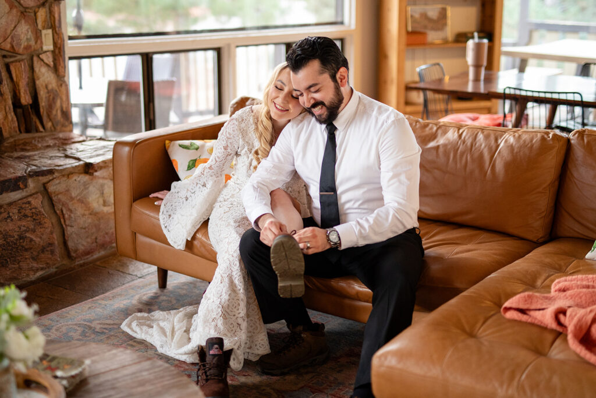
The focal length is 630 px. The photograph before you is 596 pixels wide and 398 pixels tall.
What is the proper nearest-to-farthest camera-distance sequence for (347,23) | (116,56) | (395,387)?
1. (395,387)
2. (116,56)
3. (347,23)

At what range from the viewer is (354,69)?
5617mm

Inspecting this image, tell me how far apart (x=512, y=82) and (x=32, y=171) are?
3061mm

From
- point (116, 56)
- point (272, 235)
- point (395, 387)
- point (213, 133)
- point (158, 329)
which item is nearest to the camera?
point (395, 387)

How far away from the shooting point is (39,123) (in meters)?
3.48

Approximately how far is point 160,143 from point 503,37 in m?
5.91

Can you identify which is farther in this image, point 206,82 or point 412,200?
point 206,82

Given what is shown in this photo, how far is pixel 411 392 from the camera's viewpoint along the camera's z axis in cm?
154

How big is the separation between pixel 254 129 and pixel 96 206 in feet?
4.20

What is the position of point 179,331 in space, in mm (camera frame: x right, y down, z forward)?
(-453, 505, 2400)

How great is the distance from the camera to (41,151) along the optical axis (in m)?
3.26

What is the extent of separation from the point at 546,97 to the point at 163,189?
240 centimetres

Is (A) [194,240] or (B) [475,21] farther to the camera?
(B) [475,21]

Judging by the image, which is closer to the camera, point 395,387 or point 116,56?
point 395,387

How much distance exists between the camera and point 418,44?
5.60 meters

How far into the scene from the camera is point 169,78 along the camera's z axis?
4.48 meters

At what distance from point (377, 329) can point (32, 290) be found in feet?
6.11

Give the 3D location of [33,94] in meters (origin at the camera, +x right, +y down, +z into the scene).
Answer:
(-1.44, -0.57, 3.42)

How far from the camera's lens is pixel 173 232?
258 centimetres

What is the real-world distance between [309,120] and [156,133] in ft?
2.95

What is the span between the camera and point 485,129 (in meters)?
2.52

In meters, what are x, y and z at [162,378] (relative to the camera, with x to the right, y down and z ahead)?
(-0.30, 0.40, 1.41)

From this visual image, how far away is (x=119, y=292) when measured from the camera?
9.69 ft
